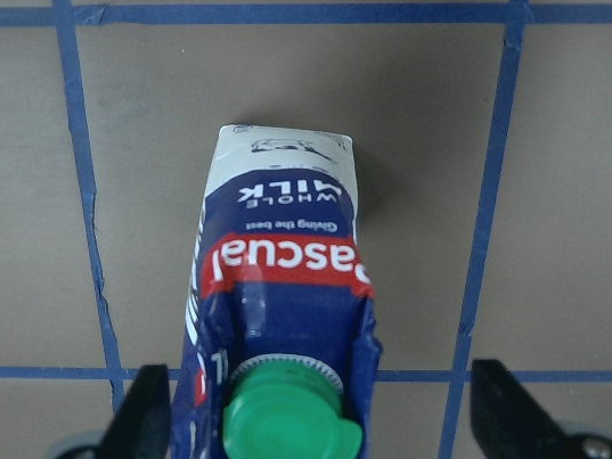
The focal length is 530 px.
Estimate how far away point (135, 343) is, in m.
0.355
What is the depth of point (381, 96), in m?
0.288
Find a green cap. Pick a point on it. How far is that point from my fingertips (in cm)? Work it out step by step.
Where the fingertips would meet: at (317, 376), depth: about 16.0 cm
Green cap: at (284, 410), depth: about 13.0 cm
Forward = object depth - fingertip depth = 13.0 - 16.0 = -3.0 cm
Right of the fingertips: about -1.0 cm
Down from the fingertips: about -0.3 cm
Straight-line distance = sqrt(forward^2 + right^2 + down^2) = sqrt((-3.0)^2 + (-1.0)^2 + (-0.3)^2) = 3.2 cm
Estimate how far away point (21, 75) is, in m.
0.288
